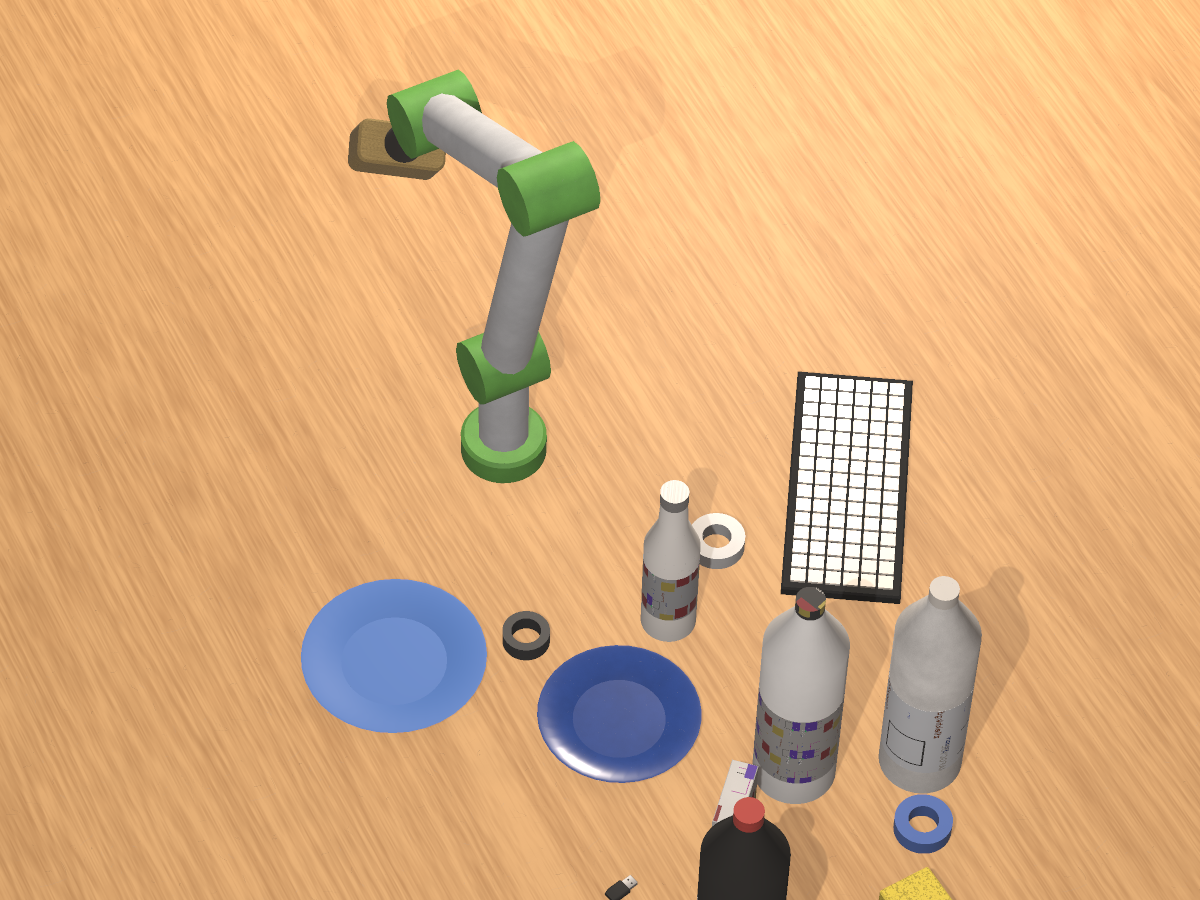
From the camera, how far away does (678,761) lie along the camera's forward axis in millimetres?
4302

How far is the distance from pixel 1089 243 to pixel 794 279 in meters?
0.349

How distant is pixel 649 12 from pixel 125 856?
1317mm

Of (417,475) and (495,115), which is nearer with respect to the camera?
(417,475)

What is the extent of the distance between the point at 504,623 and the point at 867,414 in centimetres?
49.4

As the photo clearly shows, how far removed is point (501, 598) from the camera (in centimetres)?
444.2

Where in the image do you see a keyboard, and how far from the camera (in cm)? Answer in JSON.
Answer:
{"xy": [848, 487], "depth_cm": 452.2}

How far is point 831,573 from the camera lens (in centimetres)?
444.8

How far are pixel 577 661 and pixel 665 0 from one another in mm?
983

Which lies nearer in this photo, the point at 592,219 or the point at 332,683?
the point at 332,683

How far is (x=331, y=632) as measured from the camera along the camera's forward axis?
4398 millimetres

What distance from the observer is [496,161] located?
4.123m

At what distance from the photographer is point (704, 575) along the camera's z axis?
4.464m

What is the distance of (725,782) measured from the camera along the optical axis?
422.3 centimetres

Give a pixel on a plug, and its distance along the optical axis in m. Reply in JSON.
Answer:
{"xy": [621, 888], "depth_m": 4.217}

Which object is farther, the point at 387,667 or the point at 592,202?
the point at 387,667

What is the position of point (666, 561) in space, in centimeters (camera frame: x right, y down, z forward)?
(7.0, 11.7, 429.8)

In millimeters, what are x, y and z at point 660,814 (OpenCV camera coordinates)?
(63, 380, 4280)

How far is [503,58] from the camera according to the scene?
4917mm
